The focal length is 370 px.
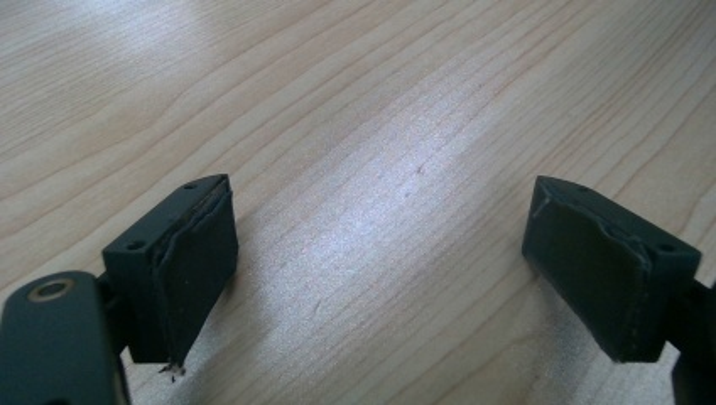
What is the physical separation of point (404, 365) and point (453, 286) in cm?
2.5

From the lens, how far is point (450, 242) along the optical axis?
0.105 m

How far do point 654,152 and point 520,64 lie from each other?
2.06 inches

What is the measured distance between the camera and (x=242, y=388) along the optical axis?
89mm

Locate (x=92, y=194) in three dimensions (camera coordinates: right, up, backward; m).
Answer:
(-0.080, 0.002, -0.109)

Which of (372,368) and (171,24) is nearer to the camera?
(372,368)

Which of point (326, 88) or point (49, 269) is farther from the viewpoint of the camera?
point (326, 88)

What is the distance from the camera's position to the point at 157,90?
0.412ft

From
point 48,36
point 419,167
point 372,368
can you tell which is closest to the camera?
point 372,368

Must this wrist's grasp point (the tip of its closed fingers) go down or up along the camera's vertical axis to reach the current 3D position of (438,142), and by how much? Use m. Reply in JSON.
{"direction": "up", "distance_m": 0.021}

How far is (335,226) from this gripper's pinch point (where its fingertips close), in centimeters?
1.8

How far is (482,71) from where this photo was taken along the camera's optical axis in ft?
0.432

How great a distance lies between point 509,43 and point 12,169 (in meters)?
0.173

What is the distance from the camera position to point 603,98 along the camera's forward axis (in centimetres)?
12.7

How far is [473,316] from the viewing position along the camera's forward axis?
0.097m

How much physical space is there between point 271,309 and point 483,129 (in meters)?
0.087

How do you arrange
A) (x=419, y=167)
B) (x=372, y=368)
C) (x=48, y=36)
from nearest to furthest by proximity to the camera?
1. (x=372, y=368)
2. (x=419, y=167)
3. (x=48, y=36)

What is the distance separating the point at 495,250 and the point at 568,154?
4.3 cm

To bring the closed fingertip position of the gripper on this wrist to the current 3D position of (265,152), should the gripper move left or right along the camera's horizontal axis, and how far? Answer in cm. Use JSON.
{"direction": "left", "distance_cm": 3.9}

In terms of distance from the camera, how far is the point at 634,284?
0.058m

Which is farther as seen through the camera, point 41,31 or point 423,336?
point 41,31

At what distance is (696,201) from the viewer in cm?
11.1

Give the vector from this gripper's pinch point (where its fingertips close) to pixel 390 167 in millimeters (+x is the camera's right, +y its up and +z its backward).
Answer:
(0, 13, -3)

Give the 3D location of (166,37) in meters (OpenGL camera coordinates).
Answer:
(-0.072, 0.062, -0.136)

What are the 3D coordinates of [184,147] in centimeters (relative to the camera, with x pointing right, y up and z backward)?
(-5.5, 1.8, -11.6)

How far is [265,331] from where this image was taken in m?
0.094
